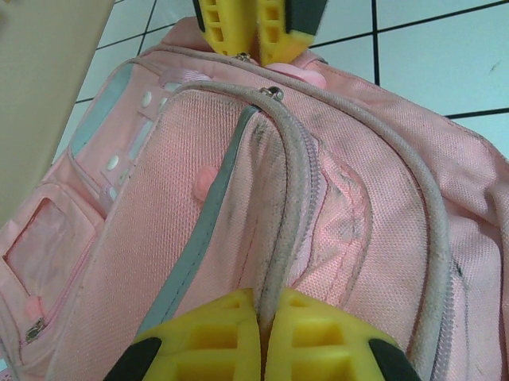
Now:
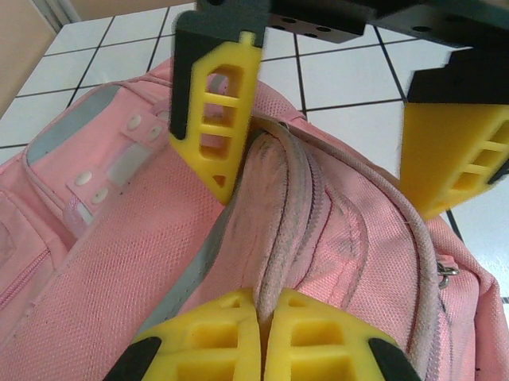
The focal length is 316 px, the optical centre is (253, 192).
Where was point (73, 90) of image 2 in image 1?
[141, 35]
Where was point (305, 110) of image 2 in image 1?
[376, 31]
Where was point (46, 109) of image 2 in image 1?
[121, 57]
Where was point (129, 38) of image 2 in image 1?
out of view
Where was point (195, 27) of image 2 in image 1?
moved
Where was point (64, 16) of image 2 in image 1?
out of view
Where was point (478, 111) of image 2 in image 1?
out of view
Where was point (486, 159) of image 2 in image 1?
out of view
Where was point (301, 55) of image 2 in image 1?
out of view
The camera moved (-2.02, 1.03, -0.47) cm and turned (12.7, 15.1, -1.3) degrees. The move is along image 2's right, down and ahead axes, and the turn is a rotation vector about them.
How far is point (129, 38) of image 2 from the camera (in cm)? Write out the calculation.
In image 1: out of view, so can't triangulate
Depth by eye ~ 48.5 cm
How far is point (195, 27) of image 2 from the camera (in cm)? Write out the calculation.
In image 1: it moved, so can't triangulate
Depth by eye ~ 8.5 cm
